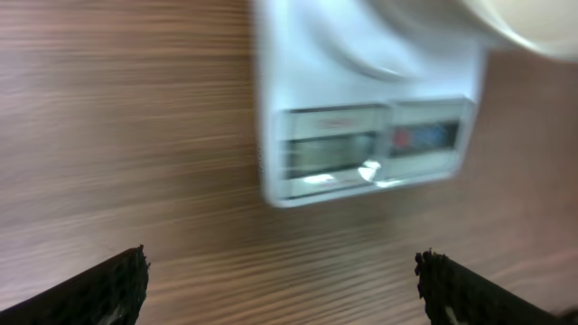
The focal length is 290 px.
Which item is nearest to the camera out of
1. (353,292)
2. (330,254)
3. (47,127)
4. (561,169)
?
(47,127)

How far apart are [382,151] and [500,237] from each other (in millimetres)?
211

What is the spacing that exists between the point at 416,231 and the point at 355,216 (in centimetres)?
6.9

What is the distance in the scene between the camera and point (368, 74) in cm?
16.8

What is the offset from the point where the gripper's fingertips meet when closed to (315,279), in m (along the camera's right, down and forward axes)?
(0.021, 0.056, 0.130)

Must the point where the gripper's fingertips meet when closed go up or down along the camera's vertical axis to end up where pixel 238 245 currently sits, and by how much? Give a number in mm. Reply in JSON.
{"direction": "down", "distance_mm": 20}

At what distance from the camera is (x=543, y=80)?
26.3cm

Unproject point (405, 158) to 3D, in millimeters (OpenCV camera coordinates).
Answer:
(80, -4, 204)

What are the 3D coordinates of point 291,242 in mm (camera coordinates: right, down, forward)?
(1, 56, 209)

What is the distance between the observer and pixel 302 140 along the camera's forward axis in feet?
0.551

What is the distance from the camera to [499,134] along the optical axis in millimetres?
260

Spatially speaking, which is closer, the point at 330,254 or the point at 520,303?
the point at 520,303

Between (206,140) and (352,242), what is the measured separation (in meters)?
0.137

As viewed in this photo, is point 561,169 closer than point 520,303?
No

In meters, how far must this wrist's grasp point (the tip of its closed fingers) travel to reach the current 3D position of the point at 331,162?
0.097

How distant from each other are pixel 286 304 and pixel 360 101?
0.158 m

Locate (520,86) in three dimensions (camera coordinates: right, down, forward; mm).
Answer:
(203, -68, 255)

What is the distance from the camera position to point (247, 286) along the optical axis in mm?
205

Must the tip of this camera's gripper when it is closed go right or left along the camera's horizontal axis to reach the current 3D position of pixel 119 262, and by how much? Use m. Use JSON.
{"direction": "left", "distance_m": 0.046}

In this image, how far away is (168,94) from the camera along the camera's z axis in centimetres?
15.5

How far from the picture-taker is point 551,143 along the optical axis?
0.293m

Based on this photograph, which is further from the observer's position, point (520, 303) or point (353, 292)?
point (353, 292)

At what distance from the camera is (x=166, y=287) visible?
7.22 inches

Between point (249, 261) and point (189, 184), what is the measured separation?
6.9 cm

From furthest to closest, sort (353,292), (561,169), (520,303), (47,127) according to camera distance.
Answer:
(561,169), (353,292), (47,127), (520,303)

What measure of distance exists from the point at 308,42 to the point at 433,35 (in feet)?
0.272

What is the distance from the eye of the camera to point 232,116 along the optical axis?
0.559 feet
